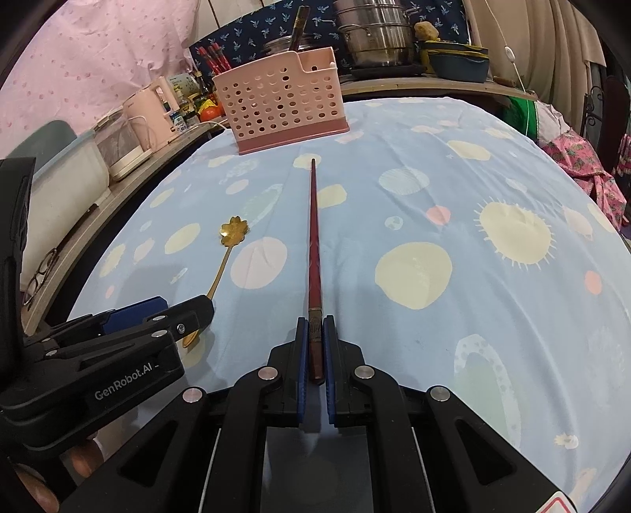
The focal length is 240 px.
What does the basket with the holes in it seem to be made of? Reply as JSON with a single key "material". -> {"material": "plastic"}
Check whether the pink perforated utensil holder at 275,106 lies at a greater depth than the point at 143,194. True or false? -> false
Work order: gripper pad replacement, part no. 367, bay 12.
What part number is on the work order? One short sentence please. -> The part number is 367.
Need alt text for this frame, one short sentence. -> A black gripper lines up with a dark red stick on a light blue patterned cloth, with a gold spoon and a pink basket nearby.
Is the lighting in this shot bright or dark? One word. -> Bright
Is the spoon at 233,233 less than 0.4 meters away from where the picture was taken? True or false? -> true
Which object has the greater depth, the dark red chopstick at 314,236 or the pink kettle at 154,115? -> the pink kettle
